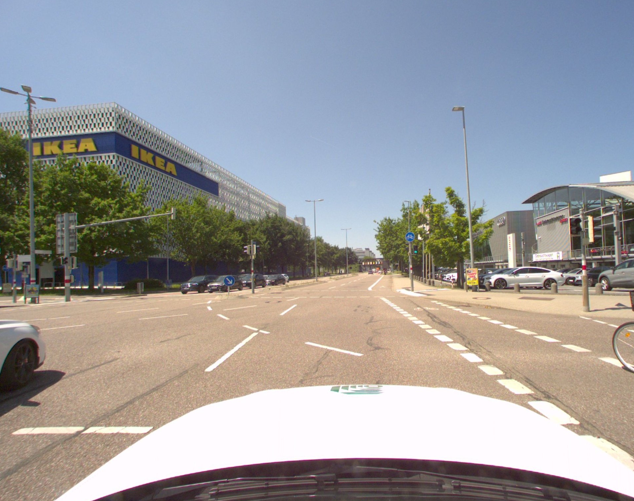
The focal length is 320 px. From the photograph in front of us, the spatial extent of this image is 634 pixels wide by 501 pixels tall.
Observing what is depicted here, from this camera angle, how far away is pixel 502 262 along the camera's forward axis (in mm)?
59888

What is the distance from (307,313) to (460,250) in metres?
12.6

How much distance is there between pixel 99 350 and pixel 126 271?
184 feet

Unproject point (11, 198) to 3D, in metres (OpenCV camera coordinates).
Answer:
(-34.18, -5.73, 40.85)

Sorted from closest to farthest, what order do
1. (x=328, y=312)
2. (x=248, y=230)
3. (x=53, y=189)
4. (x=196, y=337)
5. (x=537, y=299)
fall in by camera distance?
(x=196, y=337) < (x=328, y=312) < (x=537, y=299) < (x=53, y=189) < (x=248, y=230)

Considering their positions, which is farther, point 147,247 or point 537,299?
point 147,247

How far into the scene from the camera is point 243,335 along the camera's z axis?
767 cm

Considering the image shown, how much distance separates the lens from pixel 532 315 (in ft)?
29.8

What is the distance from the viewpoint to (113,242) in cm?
3778

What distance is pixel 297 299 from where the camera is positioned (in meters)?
16.5

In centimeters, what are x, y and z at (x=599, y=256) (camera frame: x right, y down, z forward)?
(3025, 55, 3104)

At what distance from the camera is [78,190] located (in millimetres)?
40998

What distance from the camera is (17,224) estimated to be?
36.1 meters

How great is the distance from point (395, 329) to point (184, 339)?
4.86 m

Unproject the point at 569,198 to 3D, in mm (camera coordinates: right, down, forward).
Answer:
(31105, -6343, 36368)

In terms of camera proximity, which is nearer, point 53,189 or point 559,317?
point 559,317

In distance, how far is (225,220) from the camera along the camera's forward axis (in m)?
49.5

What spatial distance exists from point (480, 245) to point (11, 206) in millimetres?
49790

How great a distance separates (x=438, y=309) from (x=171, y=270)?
6493cm

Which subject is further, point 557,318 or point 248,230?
point 248,230

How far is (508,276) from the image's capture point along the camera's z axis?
59.3ft

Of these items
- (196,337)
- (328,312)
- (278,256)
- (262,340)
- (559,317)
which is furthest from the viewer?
(278,256)

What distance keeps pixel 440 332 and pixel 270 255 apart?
231ft
